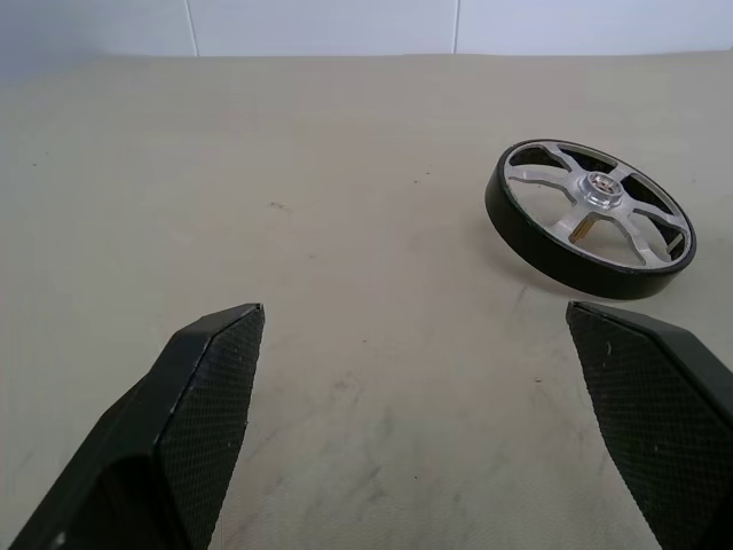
<question>Give me the depth of point (290, 519). Tell me briefly.</question>
<answer>Depth: 11.2 centimeters.</answer>
<question>What distance is point (47, 440) from the camera at? Tell me briefly.</question>
<answer>The depth is 12.9 centimeters.</answer>
<question>Give the depth of point (341, 303) relative to the camera. Tell me briefly.</question>
<answer>Looks like 18.0 centimeters.</answer>
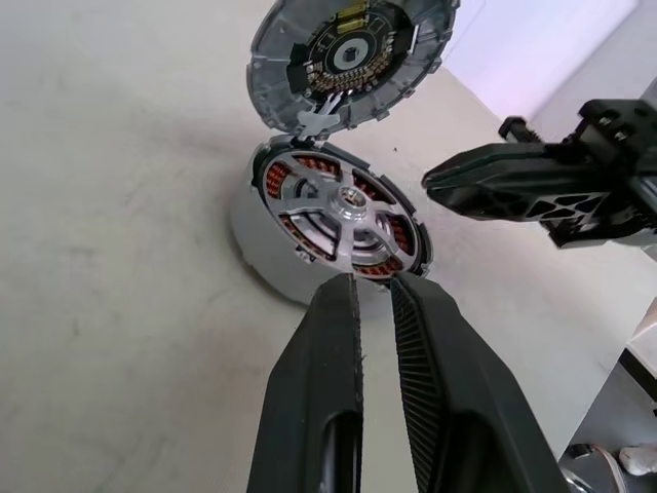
<question>Give me the depth of point (605, 102). Tell me briefly.</question>
<answer>Depth: 17.4 centimeters.</answer>
<question>What distance is point (179, 146) from the camera at? Tell me briefly.</question>
<answer>The depth is 20.7 centimeters.</answer>
<question>Give the depth of point (287, 72) relative to the camera. Tell me briefly.</question>
<answer>Looks like 16.8 centimeters.</answer>
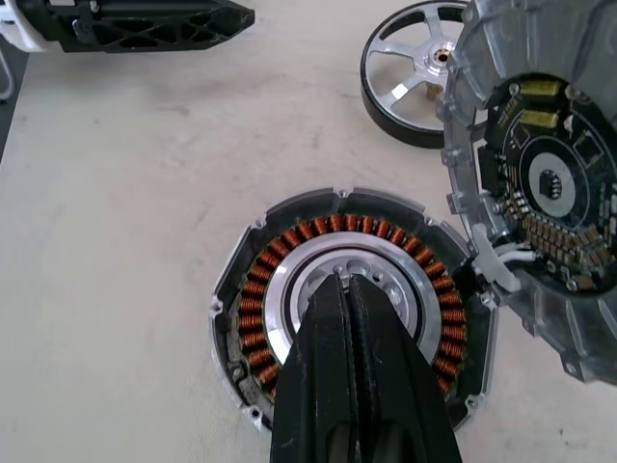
<question>Give me the depth of point (394, 209). Tell me briefly.</question>
<answer>Depth: 14.3 centimeters.</answer>
<question>What distance is point (576, 85) from the camera at? Tell me briefly.</question>
<answer>The depth is 6.7 centimeters.</answer>
<question>Give the depth of point (203, 409) relative to the camera. Tell me briefly.</question>
<answer>Looks like 12.6 centimeters.</answer>
